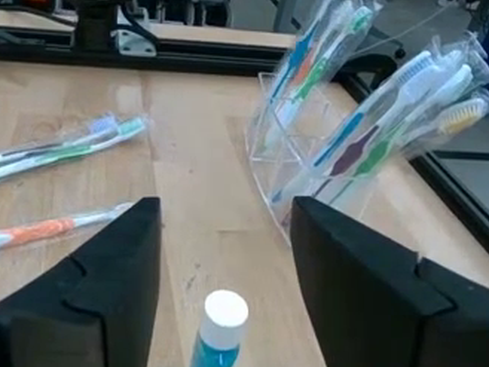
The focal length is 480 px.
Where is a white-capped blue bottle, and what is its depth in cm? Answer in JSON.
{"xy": [225, 303], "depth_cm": 24.3}
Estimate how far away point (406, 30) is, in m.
3.441
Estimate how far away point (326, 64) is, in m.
0.481
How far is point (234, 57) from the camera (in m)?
0.705
